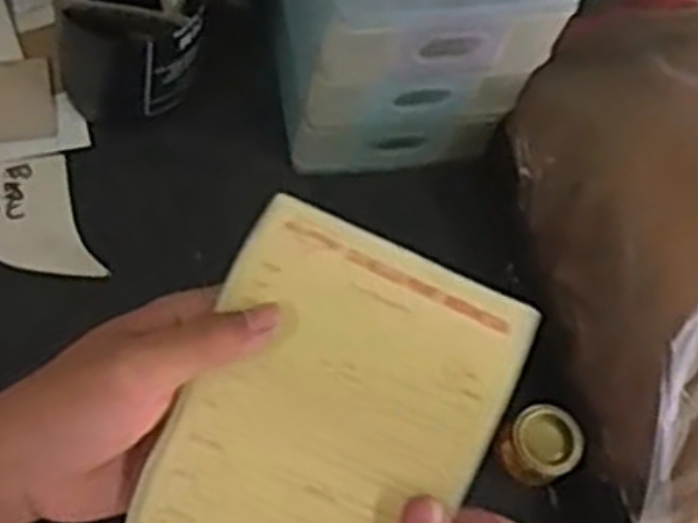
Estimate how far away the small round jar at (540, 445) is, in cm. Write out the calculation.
Edge pixels: (510, 475), (572, 416)
Physical size ≈ 5.0 cm
Size in pixels = √((572 − 510)² + (475 − 416)²) = 86 px
Focal length ≈ 1070 px
Depth = focal length × physical size ÷ size in pixels = 1070 × 5.0 ÷ 86 = 62.2 cm
